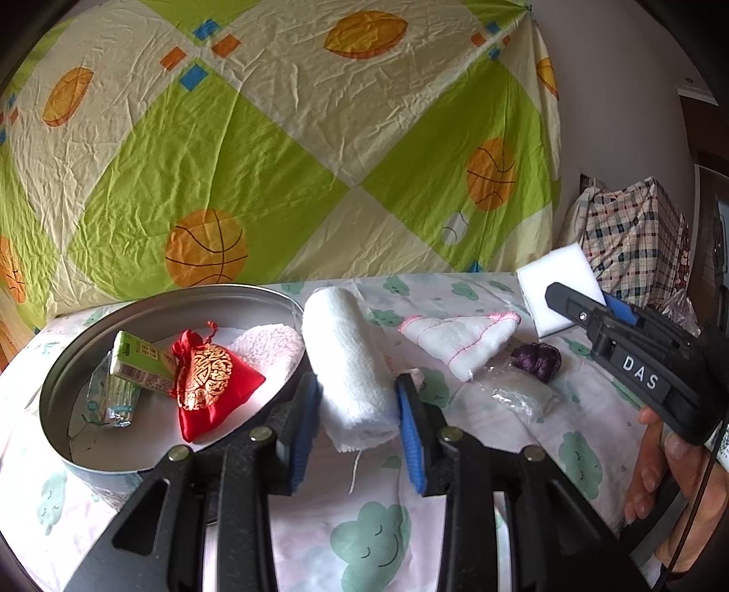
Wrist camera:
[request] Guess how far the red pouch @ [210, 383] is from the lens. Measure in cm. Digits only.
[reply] 19.0
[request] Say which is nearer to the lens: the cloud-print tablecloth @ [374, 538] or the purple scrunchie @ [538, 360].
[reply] cloud-print tablecloth
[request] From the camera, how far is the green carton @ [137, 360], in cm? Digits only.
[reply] 18.4
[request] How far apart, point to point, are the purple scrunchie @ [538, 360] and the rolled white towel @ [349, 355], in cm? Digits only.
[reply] 23.3
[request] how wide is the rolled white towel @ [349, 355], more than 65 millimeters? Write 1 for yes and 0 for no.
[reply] 0
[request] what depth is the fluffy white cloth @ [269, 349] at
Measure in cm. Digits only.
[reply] 24.2
